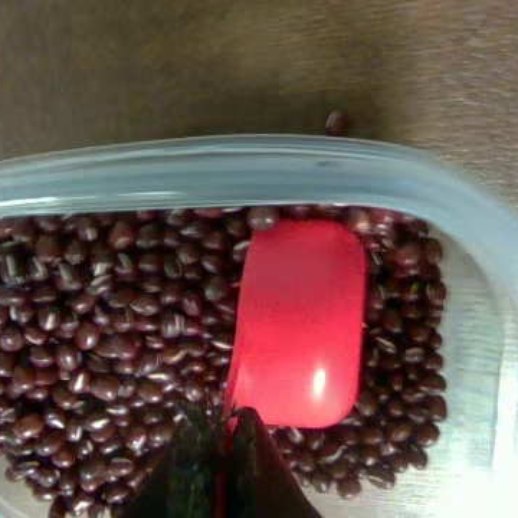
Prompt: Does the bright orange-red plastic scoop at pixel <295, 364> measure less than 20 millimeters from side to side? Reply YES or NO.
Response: NO

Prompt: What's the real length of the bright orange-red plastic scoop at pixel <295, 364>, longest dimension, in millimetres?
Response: 50 millimeters

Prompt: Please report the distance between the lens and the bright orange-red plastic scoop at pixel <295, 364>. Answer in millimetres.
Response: 110 millimeters

